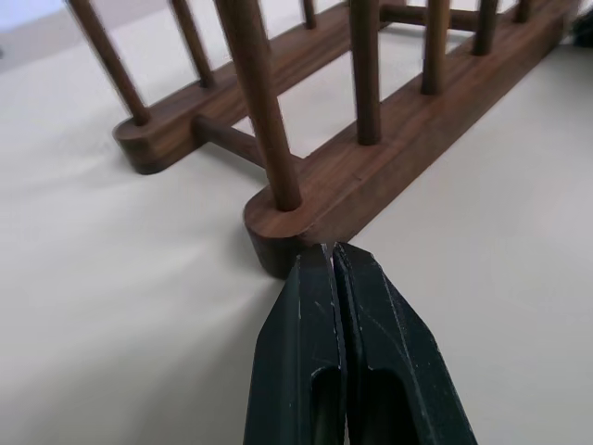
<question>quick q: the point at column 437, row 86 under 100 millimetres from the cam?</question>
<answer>Nope</answer>
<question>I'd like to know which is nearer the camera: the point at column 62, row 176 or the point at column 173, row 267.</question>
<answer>The point at column 173, row 267</answer>
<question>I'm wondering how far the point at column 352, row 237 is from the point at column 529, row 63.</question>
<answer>122 millimetres</answer>
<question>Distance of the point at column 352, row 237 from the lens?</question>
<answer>118 millimetres</answer>
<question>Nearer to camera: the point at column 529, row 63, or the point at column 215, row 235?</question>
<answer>The point at column 215, row 235</answer>
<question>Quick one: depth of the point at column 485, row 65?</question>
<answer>144 millimetres</answer>
